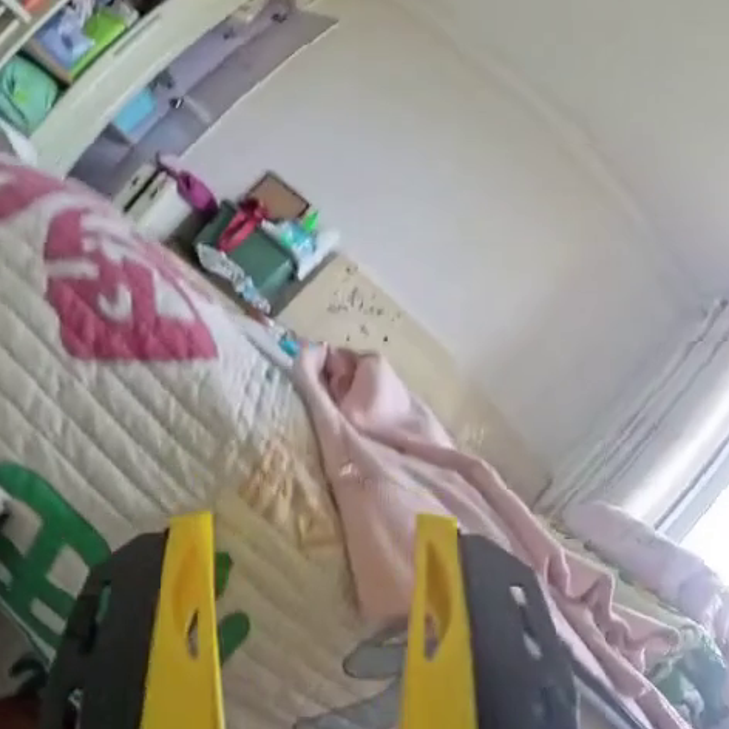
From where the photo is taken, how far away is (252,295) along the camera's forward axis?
7.599ft

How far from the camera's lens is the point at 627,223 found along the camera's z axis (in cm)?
320.1

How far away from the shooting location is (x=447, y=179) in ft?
9.75

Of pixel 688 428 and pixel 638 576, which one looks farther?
pixel 688 428

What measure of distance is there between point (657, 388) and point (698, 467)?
633 millimetres

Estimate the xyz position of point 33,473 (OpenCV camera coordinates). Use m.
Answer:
(-0.228, 0.060, 0.239)

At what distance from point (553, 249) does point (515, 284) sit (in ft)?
1.42

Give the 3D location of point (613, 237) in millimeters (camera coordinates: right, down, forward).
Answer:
(1931, -1107, 3180)

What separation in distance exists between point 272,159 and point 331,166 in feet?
1.24

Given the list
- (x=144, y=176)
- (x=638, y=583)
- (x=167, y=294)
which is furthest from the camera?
(x=144, y=176)

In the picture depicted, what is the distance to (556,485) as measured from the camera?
9.632ft

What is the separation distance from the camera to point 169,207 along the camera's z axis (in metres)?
2.31

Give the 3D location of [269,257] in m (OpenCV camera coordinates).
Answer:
(-0.517, -0.626, 2.466)

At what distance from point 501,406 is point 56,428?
311.1 centimetres

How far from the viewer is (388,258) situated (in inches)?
115.94

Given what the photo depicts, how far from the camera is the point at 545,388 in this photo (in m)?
3.16

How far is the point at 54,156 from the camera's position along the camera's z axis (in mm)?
2002

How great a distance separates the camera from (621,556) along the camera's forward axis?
1.50 m

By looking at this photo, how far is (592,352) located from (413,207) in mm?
1681

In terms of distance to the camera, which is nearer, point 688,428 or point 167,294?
point 167,294

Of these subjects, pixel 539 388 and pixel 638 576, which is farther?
pixel 539 388

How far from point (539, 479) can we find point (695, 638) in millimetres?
2203

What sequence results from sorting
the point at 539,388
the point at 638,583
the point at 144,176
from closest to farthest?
1. the point at 638,583
2. the point at 144,176
3. the point at 539,388
